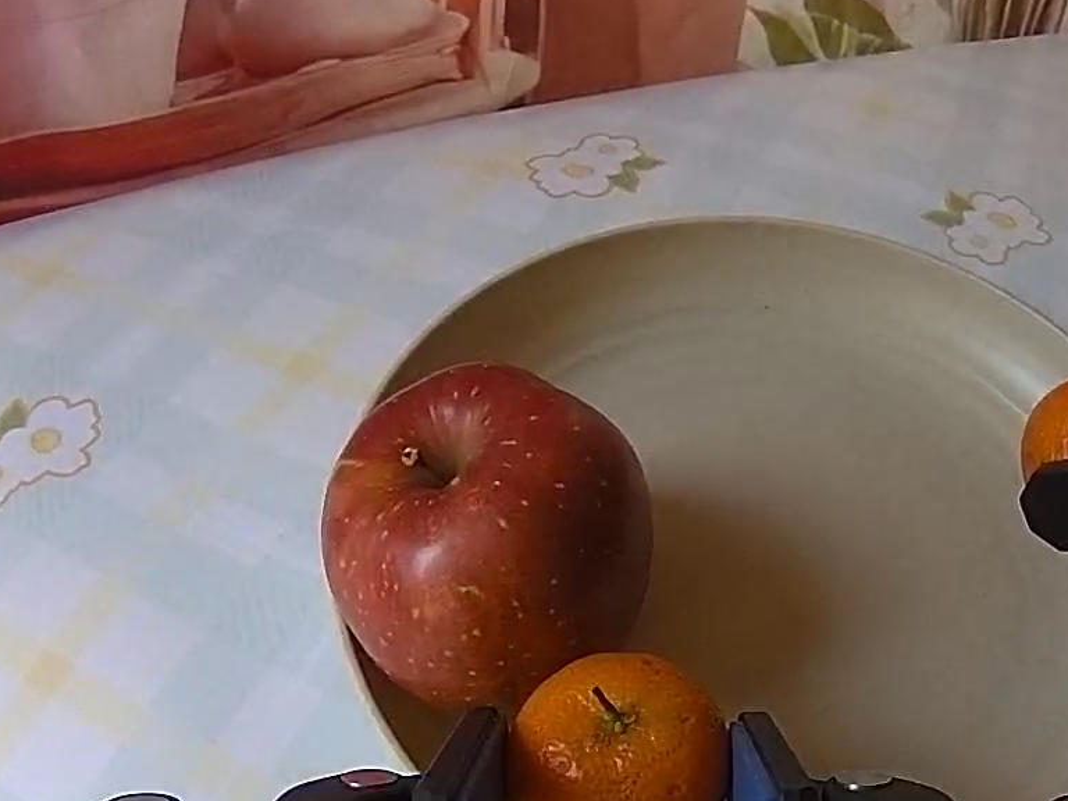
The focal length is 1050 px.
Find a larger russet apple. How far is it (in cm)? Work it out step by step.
Location: (488, 516)
Endpoints: (341, 616), (630, 447)
Apparent span = sqrt((630 - 341)**2 + (616 - 447)**2) = 335 px
Actual span ~ 6.0 cm
Distance = focal length * actual span / apparent span = 1050 * 6.0 / 335 = 18.8 cm
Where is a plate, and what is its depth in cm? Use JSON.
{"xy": [821, 397], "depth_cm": 26.3}
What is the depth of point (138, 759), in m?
0.20
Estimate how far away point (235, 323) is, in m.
0.28
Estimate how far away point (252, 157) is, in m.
0.42
